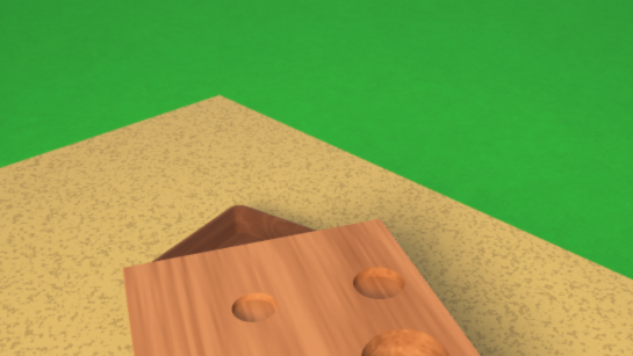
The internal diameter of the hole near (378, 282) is 1.9 cm.
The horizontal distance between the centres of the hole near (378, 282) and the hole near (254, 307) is 4.6 cm.
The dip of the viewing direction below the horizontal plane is 29°.
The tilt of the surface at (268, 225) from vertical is 0°.
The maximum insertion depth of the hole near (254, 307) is 0.3 cm.
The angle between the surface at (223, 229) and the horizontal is 90°.
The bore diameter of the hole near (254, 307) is 1.6 cm.
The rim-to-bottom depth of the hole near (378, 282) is 0.4 cm.
